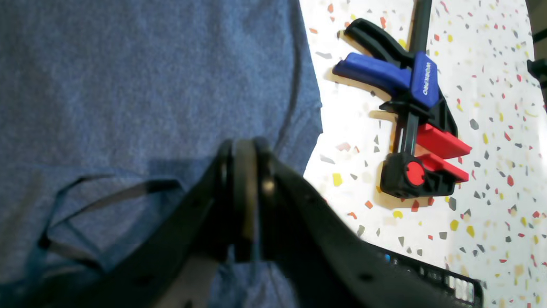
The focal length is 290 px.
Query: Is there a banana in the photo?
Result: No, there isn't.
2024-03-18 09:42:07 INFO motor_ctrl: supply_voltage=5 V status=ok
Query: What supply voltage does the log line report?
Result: 5 V
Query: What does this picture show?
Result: A rumpled blue-grey cloth lies on a white, colourfully speckled surface beside a bar clamp, with a blurry dark shape in the foreground.
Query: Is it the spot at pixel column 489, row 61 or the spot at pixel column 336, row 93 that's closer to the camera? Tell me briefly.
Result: I'd say the spot at pixel column 336, row 93.
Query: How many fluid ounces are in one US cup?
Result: 8 fluid ounces
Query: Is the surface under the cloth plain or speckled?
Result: Speckled
